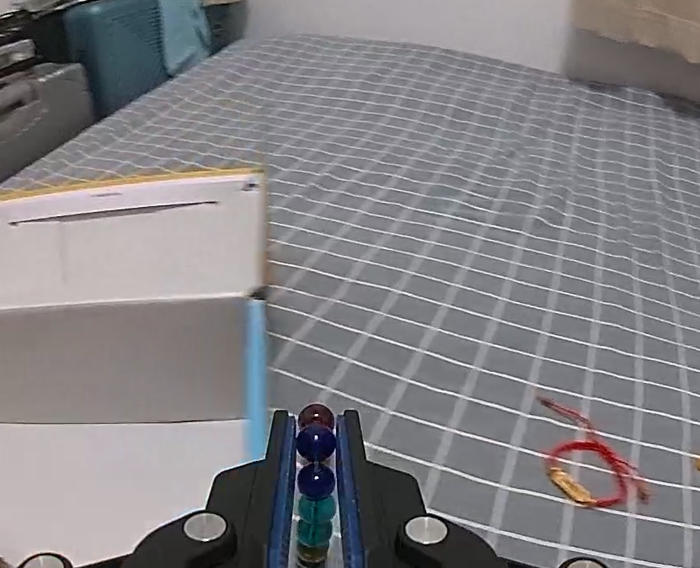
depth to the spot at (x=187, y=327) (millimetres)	309
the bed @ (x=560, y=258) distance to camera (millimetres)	579
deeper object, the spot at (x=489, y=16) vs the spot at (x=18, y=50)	spot at (x=489, y=16)
